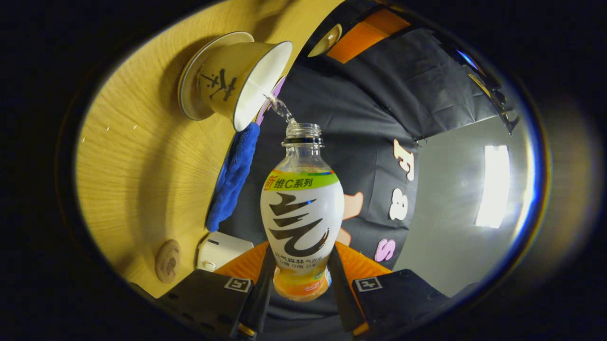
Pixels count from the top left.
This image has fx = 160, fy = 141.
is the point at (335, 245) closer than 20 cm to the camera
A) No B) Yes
B
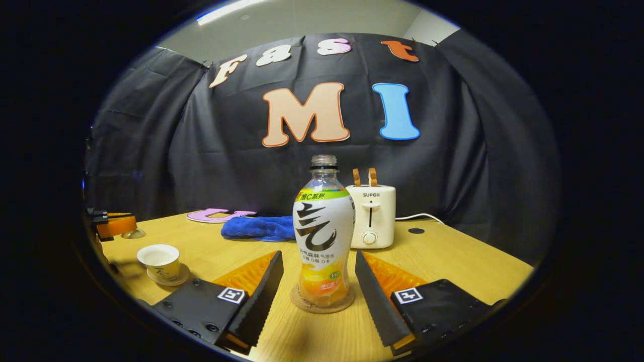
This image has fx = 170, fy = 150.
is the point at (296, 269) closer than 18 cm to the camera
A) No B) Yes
A
